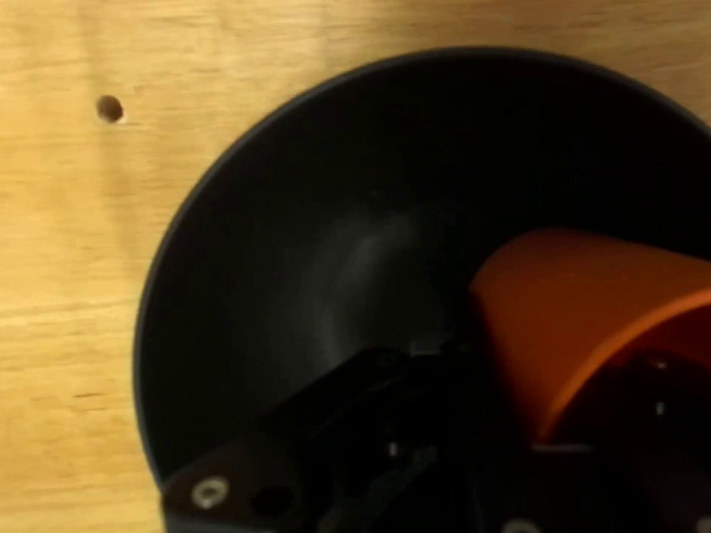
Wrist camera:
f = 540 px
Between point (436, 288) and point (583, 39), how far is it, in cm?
The distance from point (583, 39) to point (436, 288) is 9.9 cm.
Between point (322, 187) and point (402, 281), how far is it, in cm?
The distance from point (402, 281) to point (322, 187) is 5.2 cm.
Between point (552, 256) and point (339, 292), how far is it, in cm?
The distance from point (339, 292) to point (552, 256) is 7.8 cm.
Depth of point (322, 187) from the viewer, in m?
Point (322, 187) lies at roughly 0.164 m from the camera.
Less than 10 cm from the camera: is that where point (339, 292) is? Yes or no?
No
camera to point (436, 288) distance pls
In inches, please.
Measured from the camera, point (436, 288) is 7.8 in away.
